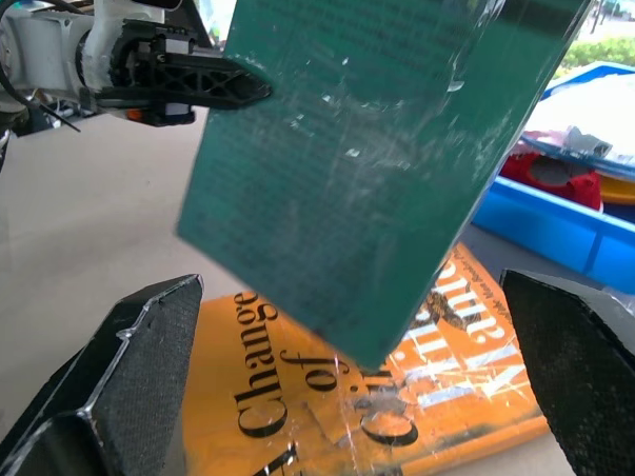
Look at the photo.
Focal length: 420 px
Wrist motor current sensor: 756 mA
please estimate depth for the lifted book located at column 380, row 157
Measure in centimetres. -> around 21.3 centimeters
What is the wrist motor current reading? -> 756 mA
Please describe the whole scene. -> A green book is tilted up above an orange book that lies on a pale table, with a robotic gripper at the green book's edge. Two dark gripper fingers come in from the bottom corners of the view. On the right is a blue bin with various items in it, and some greenery shows in the background.
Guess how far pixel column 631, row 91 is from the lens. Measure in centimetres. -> around 43.5 centimeters
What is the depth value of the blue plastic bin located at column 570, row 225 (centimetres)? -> around 31.2 centimeters
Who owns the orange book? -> The photo can't show that.
